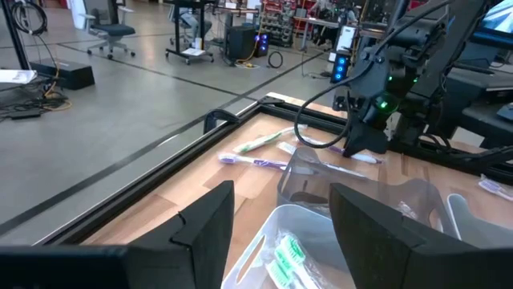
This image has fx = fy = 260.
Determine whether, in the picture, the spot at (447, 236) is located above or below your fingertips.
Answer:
below
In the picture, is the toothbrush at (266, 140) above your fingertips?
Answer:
yes
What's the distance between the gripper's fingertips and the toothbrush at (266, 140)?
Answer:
444 mm
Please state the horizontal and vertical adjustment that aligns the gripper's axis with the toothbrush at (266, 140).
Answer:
right by 5 mm and down by 119 mm
